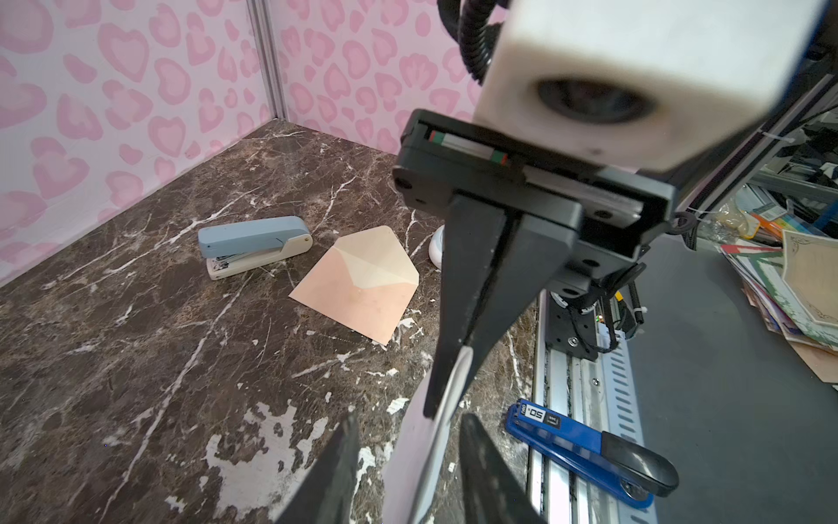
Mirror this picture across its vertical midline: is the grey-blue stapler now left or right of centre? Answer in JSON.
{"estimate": "right"}

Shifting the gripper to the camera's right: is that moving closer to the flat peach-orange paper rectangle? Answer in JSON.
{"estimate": "no"}

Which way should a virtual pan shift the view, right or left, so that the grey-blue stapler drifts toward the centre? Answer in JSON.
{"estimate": "left"}

